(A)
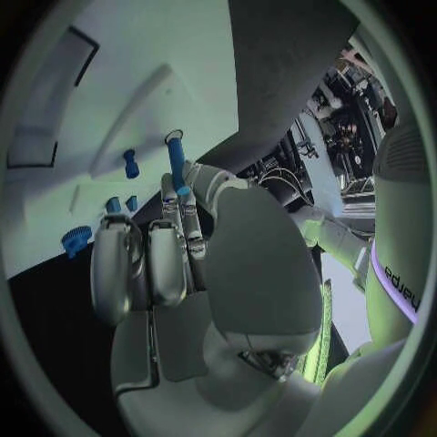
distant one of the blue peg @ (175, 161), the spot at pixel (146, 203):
The spot at pixel (146, 203).
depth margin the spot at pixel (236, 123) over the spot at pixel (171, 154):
0.064 m.
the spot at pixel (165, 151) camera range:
0.136 m.
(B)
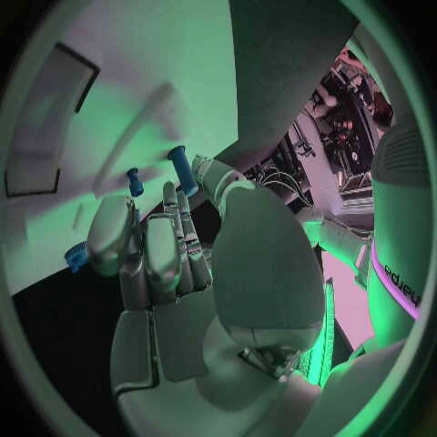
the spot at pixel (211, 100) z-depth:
0.098 m.
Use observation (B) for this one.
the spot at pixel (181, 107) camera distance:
0.085 m.
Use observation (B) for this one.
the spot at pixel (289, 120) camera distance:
0.254 m.
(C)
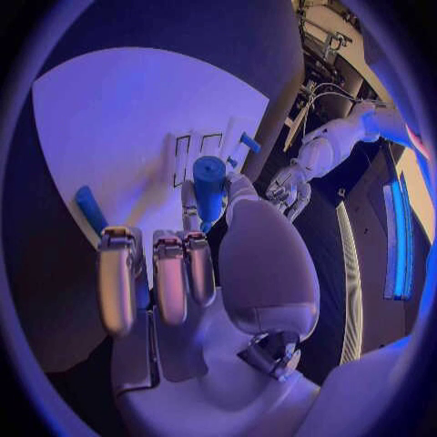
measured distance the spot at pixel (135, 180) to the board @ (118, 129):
0.048 m.
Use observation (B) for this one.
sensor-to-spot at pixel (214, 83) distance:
0.081 m.
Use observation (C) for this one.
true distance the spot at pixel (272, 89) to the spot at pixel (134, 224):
0.380 m.
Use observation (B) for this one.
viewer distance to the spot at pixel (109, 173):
0.083 m.
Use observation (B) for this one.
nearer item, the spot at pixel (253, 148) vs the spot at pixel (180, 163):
The spot at pixel (180, 163).
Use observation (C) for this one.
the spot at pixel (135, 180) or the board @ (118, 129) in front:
The board @ (118, 129).
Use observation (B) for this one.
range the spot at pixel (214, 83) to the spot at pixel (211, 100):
0.017 m.
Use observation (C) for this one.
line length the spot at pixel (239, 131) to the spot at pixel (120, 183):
0.228 m.
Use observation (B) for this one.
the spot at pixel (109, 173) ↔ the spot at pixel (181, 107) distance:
0.078 m.
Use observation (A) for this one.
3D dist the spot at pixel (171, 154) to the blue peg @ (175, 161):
0.007 m.
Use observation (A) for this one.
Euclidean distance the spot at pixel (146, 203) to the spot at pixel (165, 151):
0.170 m.
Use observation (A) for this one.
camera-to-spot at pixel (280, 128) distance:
0.297 m.
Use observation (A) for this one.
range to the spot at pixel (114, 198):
0.142 m.
